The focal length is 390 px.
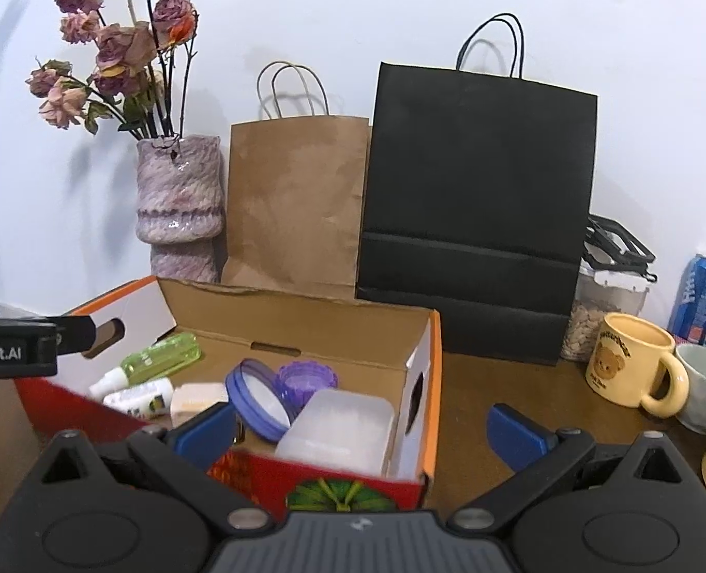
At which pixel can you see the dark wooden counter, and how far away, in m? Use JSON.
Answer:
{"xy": [507, 382], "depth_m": 0.376}

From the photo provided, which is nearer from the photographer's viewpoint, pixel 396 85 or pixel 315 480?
pixel 315 480

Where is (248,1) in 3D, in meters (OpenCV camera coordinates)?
(-0.167, -0.456, 0.471)

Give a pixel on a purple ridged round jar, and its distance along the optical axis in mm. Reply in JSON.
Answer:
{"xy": [306, 379], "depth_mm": 315}

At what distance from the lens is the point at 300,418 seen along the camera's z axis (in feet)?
0.80

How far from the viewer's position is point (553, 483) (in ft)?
0.20

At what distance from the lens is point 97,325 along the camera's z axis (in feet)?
1.04

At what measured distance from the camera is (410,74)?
0.38 meters

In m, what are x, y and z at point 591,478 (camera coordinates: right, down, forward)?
(0.057, 0.045, 0.071)

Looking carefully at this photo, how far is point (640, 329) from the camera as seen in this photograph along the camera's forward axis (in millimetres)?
366

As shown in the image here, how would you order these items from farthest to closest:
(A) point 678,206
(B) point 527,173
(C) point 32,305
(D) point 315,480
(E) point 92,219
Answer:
(C) point 32,305, (E) point 92,219, (A) point 678,206, (B) point 527,173, (D) point 315,480

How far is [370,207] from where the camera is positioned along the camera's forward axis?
1.387ft

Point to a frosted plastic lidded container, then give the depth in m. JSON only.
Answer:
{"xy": [339, 431], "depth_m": 0.231}

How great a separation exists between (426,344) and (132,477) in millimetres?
286

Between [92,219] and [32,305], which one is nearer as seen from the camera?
[92,219]

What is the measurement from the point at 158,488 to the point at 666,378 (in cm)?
45.1

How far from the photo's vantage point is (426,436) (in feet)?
0.61

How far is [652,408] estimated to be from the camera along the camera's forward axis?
295 millimetres

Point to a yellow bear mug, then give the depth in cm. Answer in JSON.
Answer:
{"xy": [631, 364], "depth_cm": 31.6}

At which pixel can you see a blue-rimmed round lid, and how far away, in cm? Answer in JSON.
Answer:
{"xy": [256, 400], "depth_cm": 24.5}

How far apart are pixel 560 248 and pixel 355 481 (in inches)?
13.54

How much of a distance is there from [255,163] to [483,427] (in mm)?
429
